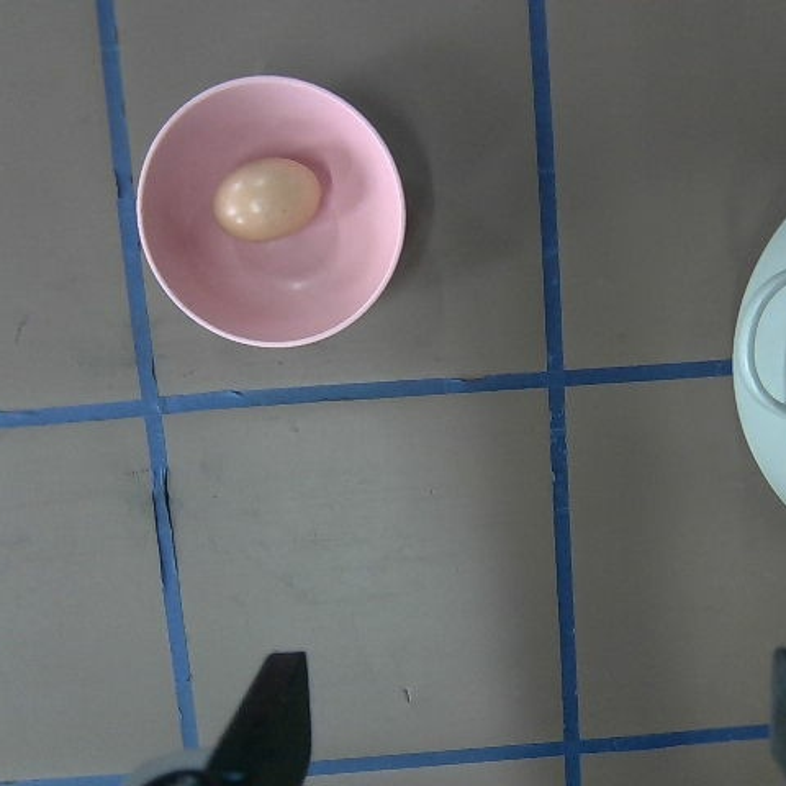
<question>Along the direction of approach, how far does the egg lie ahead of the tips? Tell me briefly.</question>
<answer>About 26.1 cm, forward only.</answer>
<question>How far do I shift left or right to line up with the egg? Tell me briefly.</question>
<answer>About 12.3 cm to the left, I think.</answer>
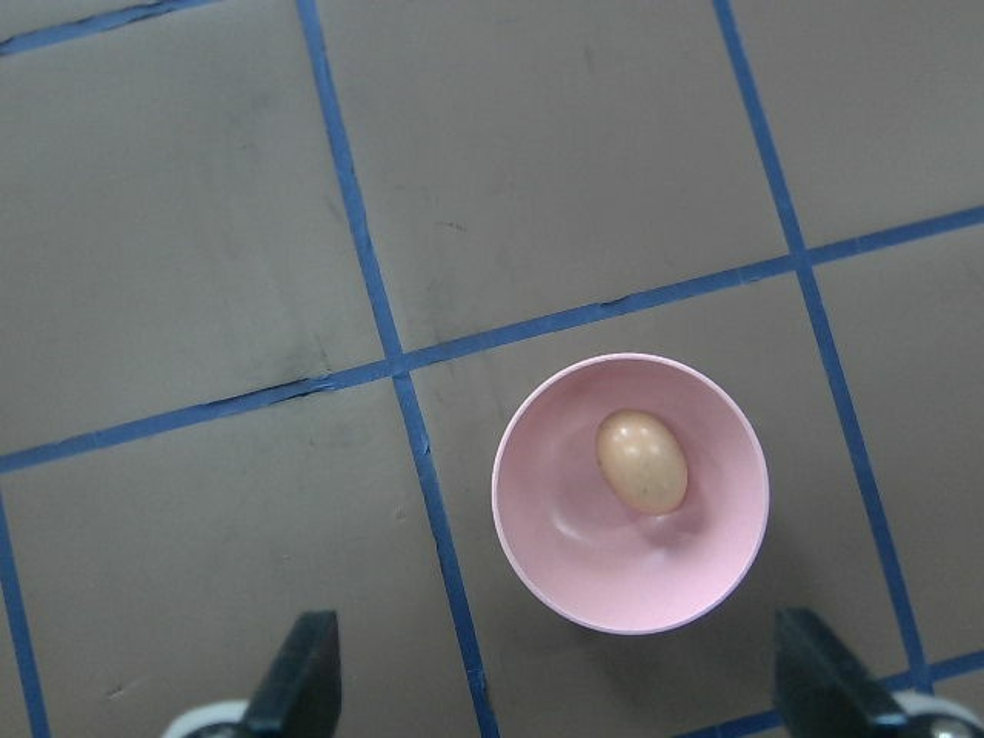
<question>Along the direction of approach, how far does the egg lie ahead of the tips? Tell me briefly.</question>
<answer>About 20.9 cm, forward only.</answer>
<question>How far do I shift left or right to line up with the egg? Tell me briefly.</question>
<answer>About 6.2 cm to the right, I think.</answer>
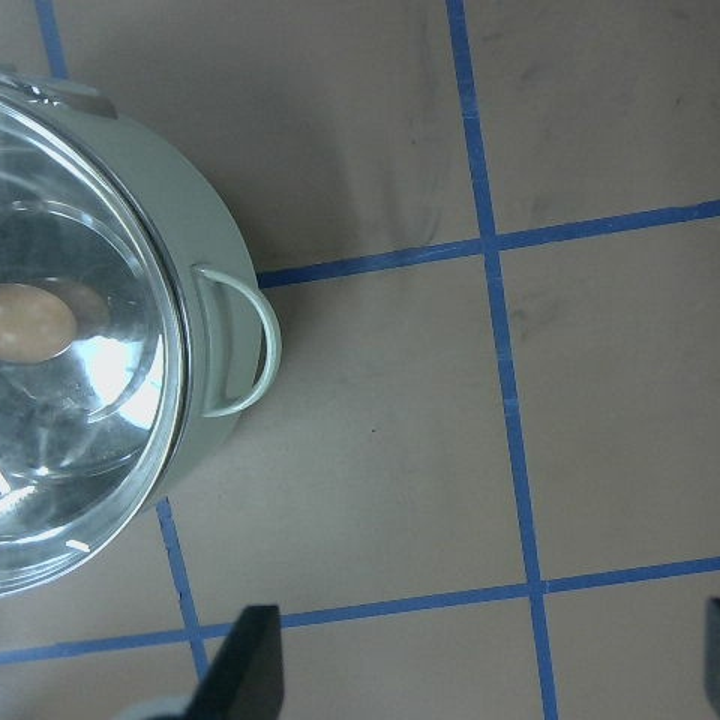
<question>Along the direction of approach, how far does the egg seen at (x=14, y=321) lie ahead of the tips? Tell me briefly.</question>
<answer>About 22.1 cm, forward only.</answer>
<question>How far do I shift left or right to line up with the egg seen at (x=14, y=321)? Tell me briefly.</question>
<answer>About 24.0 cm to the left, I think.</answer>
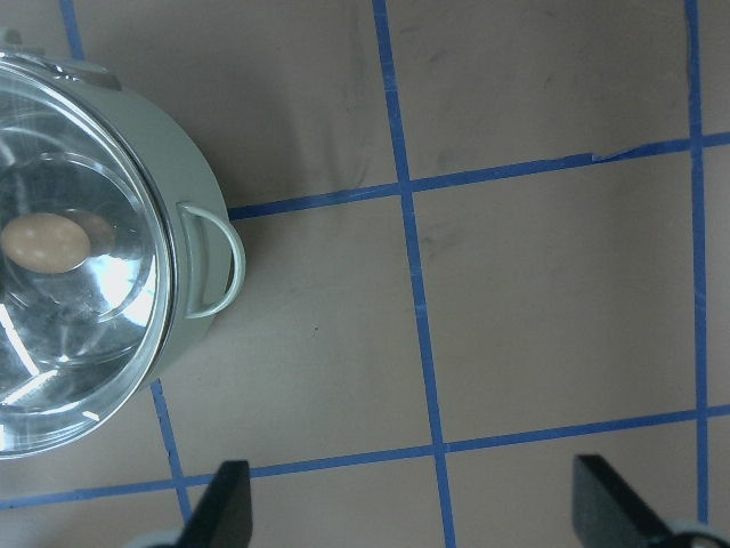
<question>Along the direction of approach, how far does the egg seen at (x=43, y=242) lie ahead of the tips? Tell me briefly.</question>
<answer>About 21.8 cm, forward only.</answer>
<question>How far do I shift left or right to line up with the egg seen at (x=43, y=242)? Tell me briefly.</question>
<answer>About 24.1 cm to the left, I think.</answer>
